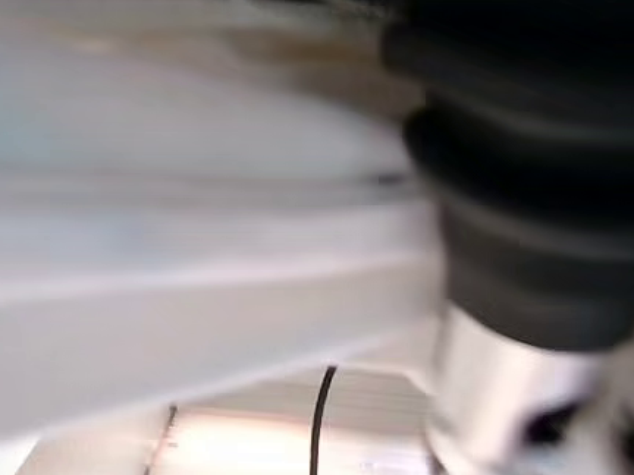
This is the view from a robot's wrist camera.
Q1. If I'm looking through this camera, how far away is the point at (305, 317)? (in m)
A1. 0.093 m

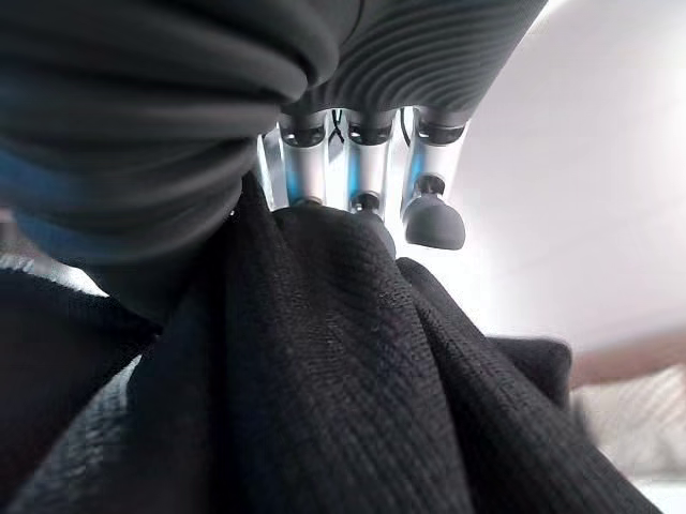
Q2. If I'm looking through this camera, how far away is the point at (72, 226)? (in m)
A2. 0.054 m

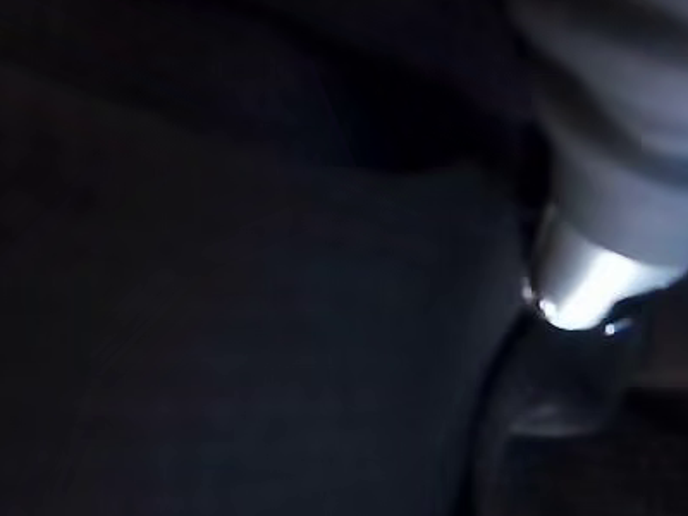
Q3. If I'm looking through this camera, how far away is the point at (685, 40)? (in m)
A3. 0.063 m

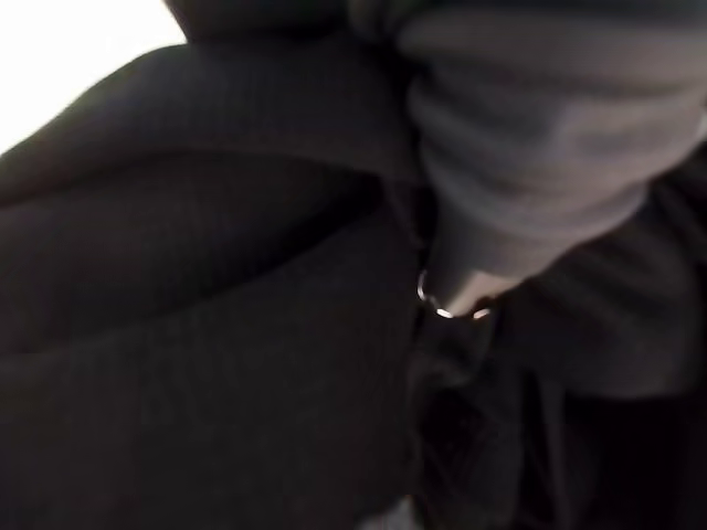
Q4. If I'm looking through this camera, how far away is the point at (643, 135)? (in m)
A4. 0.086 m

